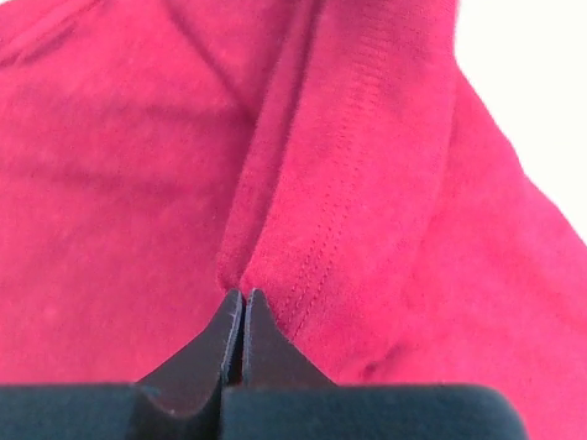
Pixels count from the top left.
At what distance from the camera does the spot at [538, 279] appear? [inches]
8.3

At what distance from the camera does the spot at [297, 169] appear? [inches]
6.6

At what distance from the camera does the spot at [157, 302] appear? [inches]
8.2

